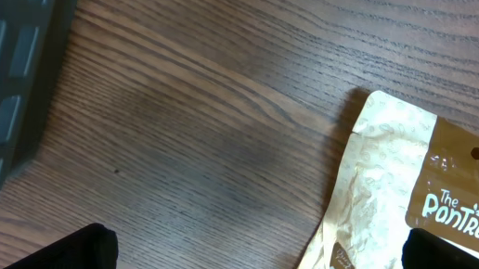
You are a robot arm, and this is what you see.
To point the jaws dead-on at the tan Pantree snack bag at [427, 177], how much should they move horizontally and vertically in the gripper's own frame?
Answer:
Right: 99 mm, then down: 26 mm
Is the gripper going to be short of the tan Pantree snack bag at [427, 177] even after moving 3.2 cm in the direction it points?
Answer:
Yes
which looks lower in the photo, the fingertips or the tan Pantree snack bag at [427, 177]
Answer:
The fingertips
